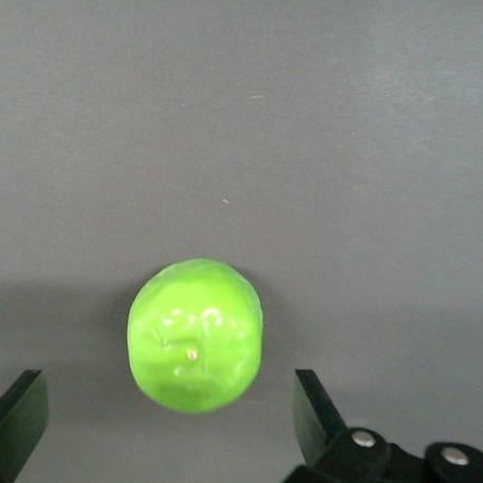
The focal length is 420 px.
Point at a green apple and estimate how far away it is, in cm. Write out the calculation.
Location: (197, 316)
Edge pixels: (195, 259), (195, 412)
Apparent span = 412 - 259 = 153 px
Real span: about 7.4 cm
Distance from the camera = focal length * real span / apparent span = 420 * 7.4 / 153 = 20.3 cm
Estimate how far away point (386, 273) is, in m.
0.253
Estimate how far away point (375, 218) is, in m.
0.250
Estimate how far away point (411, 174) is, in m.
0.248
